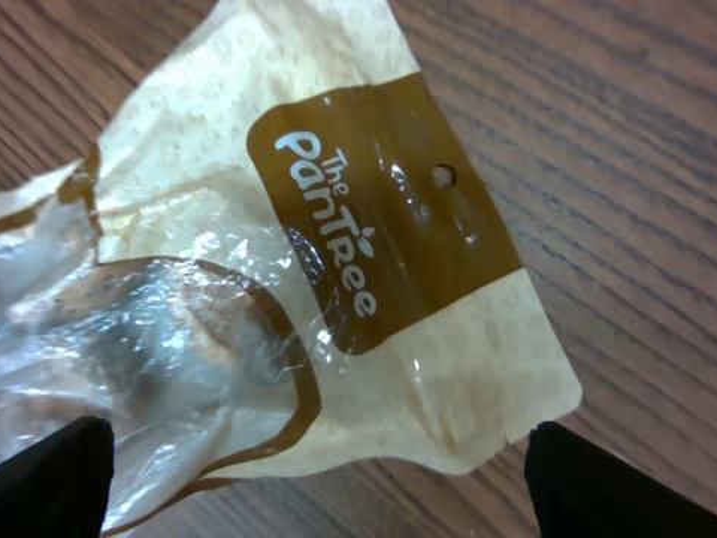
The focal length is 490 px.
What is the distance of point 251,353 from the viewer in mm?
133

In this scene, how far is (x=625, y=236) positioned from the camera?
154 mm

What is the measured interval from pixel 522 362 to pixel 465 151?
0.07 metres

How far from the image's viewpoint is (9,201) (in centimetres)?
15.2

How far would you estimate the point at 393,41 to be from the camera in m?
0.15

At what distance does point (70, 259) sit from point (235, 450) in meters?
0.07

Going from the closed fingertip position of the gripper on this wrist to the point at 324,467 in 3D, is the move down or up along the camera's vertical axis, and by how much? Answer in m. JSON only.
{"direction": "down", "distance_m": 0.027}

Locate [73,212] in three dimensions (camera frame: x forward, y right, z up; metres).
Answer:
(0.139, -0.085, 0.017)

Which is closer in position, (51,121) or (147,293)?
(147,293)

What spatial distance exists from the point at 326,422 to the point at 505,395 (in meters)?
0.06

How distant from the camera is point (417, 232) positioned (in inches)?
5.43

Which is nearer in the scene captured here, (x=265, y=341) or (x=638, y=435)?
(x=265, y=341)

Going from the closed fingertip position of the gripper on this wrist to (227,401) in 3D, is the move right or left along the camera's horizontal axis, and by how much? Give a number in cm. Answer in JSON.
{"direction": "left", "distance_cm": 3.0}

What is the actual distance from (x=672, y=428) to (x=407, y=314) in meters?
0.09

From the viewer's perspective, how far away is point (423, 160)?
5.81 inches

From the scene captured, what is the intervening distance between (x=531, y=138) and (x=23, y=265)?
164 millimetres

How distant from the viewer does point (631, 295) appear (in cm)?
15.4

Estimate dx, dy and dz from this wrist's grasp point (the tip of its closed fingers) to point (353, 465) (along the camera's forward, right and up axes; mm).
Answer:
(61, 5, -29)

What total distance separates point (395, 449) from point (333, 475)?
2.7cm

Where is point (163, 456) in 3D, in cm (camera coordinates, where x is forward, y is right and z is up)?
(13.8, -5.7, -5.5)

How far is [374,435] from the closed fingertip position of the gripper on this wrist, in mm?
49

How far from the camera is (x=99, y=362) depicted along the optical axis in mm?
137

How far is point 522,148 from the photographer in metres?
0.15

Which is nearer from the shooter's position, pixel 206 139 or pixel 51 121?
pixel 206 139

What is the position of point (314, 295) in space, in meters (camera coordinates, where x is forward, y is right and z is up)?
(0.130, -0.012, -0.007)
